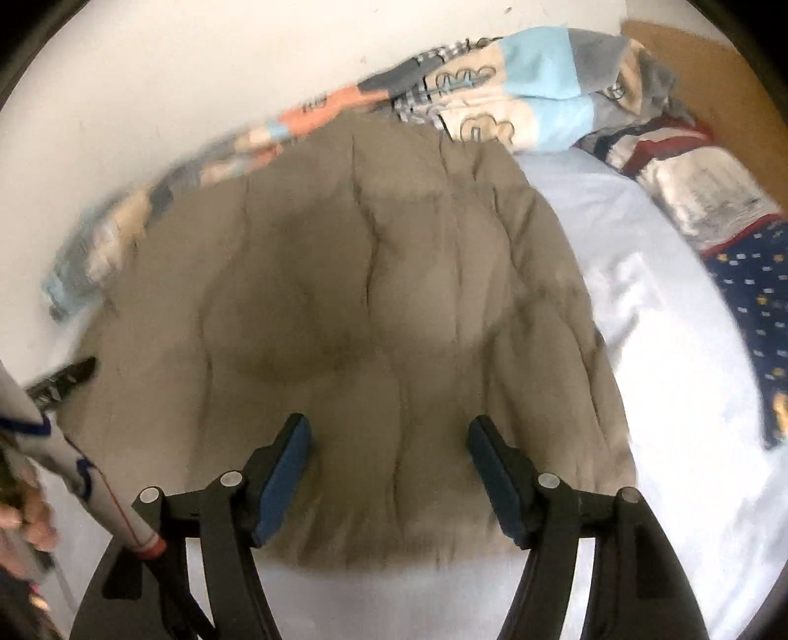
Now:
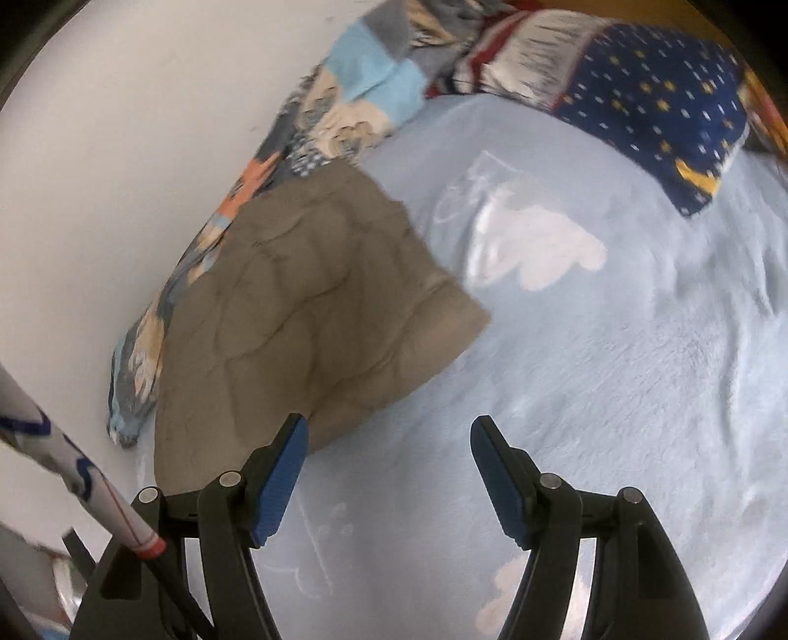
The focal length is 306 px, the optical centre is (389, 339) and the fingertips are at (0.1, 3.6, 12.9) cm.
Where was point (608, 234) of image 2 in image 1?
[718, 436]
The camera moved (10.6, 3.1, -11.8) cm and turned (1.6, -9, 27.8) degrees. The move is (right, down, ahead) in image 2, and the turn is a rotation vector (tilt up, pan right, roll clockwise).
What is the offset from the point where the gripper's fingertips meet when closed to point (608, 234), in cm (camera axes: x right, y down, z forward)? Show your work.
In image 1: (718, 436)
Lens distortion: too large to triangulate
Estimated depth ≈ 19.5 cm
Right of the camera ≈ 18.2 cm
Down from the camera ≈ -8.8 cm
From the fingertips = (right, down, depth) - fingertips = (18.2, -8.8, 19.5) - (0.1, 3.6, 12.9) = (18.1, -12.4, 6.6) cm
Between the fingers? no
